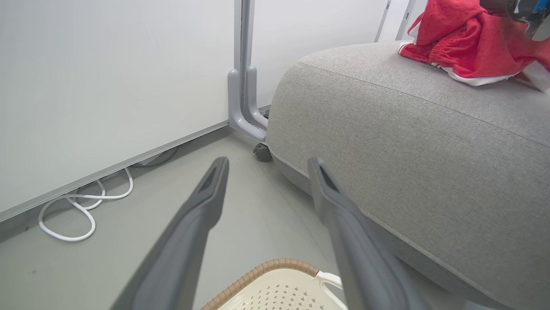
<question>Camera distance of the grey metal post near x=242, y=86? Reply in plain English.</question>
<answer>The grey metal post near x=242, y=86 sits about 702 millimeters away.</answer>
<question>Report the depth value at the spot at pixel x=485, y=66. Reply in plain English.</question>
<answer>It's roughly 272 millimeters from the lens.</answer>
<question>Determine whether the spot at pixel x=77, y=153 is positioned farther from the camera than the spot at pixel x=205, y=73. True or false?</question>
<answer>False</answer>
<question>Seen from the camera, which is farther off, the spot at pixel x=428, y=272 or the spot at pixel x=167, y=186? Reply in plain English.</question>
<answer>It's the spot at pixel x=167, y=186.</answer>
<question>Tell me the distance from the viewpoint to the spot at pixel x=318, y=230. Reply in plain English.</question>
<answer>I'd estimate 494 millimeters.</answer>
